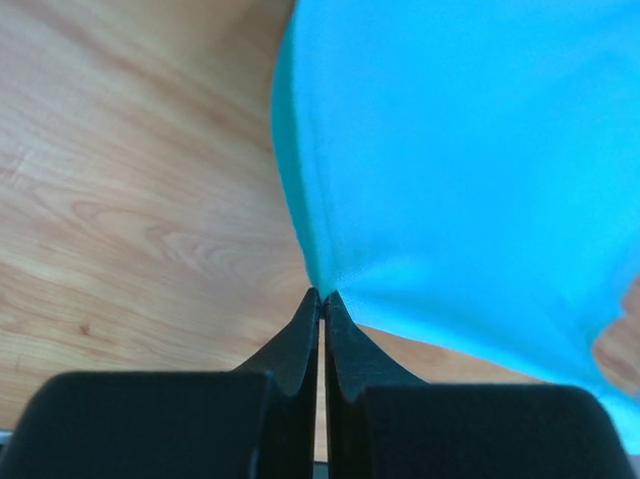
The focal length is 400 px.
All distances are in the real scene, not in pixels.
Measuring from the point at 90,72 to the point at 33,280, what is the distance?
0.126 metres

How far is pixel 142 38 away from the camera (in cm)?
20.9

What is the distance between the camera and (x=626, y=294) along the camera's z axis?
542 mm

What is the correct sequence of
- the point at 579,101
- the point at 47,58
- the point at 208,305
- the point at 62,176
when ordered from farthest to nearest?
1. the point at 579,101
2. the point at 208,305
3. the point at 62,176
4. the point at 47,58

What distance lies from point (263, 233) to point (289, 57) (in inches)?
4.58

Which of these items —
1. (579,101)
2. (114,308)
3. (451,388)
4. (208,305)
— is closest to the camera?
(451,388)

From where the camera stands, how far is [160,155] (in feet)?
0.776

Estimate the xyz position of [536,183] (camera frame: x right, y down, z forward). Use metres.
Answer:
(0.198, -0.051, 0.360)

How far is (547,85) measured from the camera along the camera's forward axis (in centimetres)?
31.9

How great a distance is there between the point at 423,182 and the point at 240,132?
142mm

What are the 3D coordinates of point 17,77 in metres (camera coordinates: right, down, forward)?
(-0.149, -0.080, 0.197)

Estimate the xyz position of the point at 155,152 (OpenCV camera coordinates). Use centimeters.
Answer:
(-9.7, -5.1, 23.5)

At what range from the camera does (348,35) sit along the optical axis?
0.239m

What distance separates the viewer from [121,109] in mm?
219

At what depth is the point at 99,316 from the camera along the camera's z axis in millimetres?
261

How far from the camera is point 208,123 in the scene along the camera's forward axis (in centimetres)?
24.0

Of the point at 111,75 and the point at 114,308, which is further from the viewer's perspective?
the point at 114,308

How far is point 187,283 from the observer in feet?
0.906

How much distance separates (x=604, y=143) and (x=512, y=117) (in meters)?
0.126

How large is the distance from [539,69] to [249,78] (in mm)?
229

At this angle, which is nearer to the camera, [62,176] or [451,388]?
[451,388]

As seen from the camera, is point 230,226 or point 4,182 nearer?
point 4,182
